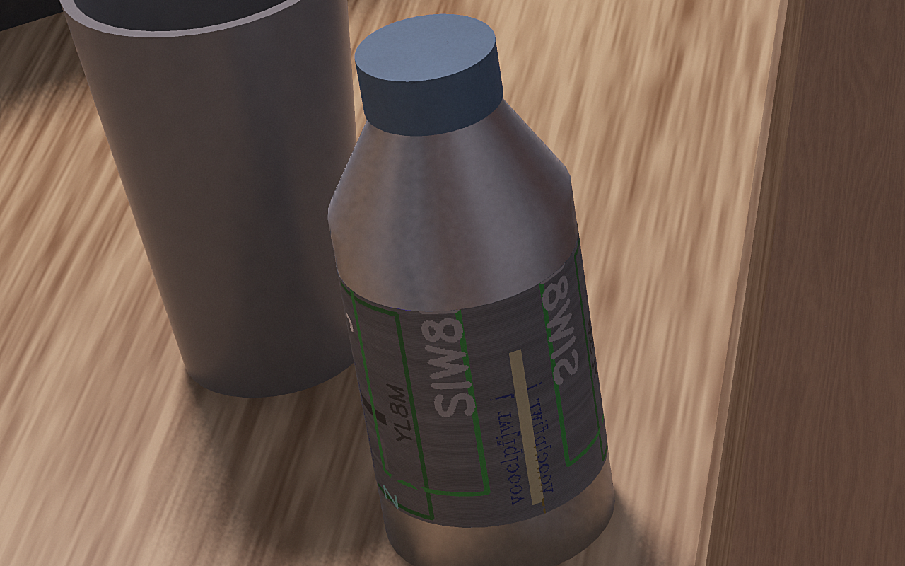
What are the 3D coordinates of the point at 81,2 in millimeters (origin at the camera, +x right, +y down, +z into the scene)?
(-89, -67, 744)

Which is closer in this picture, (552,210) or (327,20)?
(552,210)

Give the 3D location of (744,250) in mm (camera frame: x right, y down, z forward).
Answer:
(75, -8, 800)

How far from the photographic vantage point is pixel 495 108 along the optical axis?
25.77 inches

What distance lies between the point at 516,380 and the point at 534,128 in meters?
0.21

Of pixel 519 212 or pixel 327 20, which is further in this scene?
pixel 327 20

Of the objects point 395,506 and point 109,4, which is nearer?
point 395,506

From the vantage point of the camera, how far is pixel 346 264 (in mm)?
667

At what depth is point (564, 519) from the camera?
69.2 centimetres

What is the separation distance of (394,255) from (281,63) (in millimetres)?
83

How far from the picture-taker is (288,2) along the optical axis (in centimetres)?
71.5

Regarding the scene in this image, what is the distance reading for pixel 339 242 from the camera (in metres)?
0.67

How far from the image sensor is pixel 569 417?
2.238 ft

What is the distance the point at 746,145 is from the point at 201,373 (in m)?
0.17

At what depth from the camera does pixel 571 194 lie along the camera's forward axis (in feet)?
2.20

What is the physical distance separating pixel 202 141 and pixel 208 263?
3.6 cm

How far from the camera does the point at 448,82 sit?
643 mm

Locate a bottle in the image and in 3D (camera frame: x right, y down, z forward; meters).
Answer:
(467, 310), at (0.003, 0.006, 0.657)
